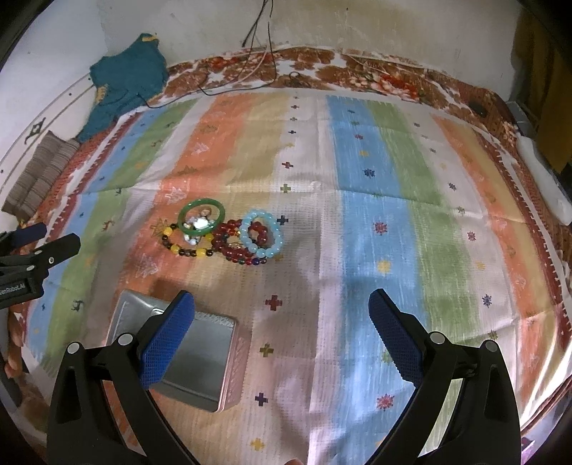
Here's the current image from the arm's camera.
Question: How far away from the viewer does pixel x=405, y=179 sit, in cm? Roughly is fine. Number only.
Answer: 34

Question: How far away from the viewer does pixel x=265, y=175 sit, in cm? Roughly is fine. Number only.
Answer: 35

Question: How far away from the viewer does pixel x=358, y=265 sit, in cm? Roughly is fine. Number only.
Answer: 27

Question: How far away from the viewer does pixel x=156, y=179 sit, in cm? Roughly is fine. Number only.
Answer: 36

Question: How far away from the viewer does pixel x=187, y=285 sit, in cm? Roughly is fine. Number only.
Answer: 26

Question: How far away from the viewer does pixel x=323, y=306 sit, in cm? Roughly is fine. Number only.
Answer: 24

